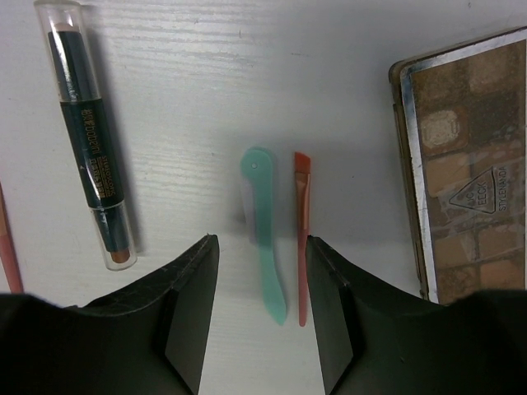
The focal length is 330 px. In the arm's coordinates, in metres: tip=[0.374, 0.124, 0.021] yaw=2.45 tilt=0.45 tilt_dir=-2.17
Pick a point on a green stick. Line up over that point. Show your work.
Green stick: pixel (265, 234)
Going straight down, the gripper lands at: (263, 221)
Error right in the image: about 0.001 m
Error up in the image: about -0.008 m
Image right, in the arm's axes = (cos(yaw), sin(yaw)) = (cos(2.45), sin(2.45)) = (-0.770, 0.638)
Image up, in the arm's axes = (-sin(yaw), cos(yaw)) = (-0.638, -0.770)
Move = error right * image right + error up * image up = 0.001 * (-0.770, 0.638) + (-0.008) * (-0.638, -0.770) = (0.004, 0.007) m
New position = tip + move = (0.374, 0.124) + (0.004, 0.007) = (0.378, 0.131) m
Distance to move = sqrt(0.004^2 + 0.007^2) = 0.008 m
Lined up to begin with (within 0.02 m)? 0.008 < 0.02, so yes
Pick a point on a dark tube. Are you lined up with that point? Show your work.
Dark tube: pixel (90, 136)
Going straight down, the gripper lands at: (263, 221)
Error right in the image: about -0.074 m
Error up in the image: about 0.047 m
Image right, in the arm's axes = (cos(yaw), sin(yaw)) = (cos(2.45), sin(2.45)) = (-0.770, 0.638)
Image up, in the arm's axes = (-sin(yaw), cos(yaw)) = (-0.638, -0.770)
Move = error right * image right + error up * image up = -0.074 * (-0.770, 0.638) + 0.047 * (-0.638, -0.770) = (0.027, -0.083) m
New position = tip + move = (0.374, 0.124) + (0.027, -0.083) = (0.401, 0.041) m
Distance to move = sqrt(0.027^2 + (-0.083)^2) = 0.087 m
Lined up (within 0.02 m)? 0.087 >= 0.02, so no
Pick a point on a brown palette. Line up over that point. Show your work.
Brown palette: pixel (465, 164)
Going straight down, the gripper lands at: (263, 221)
Error right in the image: about 0.090 m
Error up in the image: about 0.033 m
Image right, in the arm's axes = (cos(yaw), sin(yaw)) = (cos(2.45), sin(2.45)) = (-0.770, 0.638)
Image up, in the arm's axes = (-sin(yaw), cos(yaw)) = (-0.638, -0.770)
Move = error right * image right + error up * image up = 0.090 * (-0.770, 0.638) + 0.033 * (-0.638, -0.770) = (-0.090, 0.032) m
New position = tip + move = (0.374, 0.124) + (-0.090, 0.032) = (0.284, 0.156) m
Distance to move = sqrt((-0.090)^2 + 0.032^2) = 0.096 m
Lined up to begin with (within 0.02 m)? 0.096 >= 0.02, so no
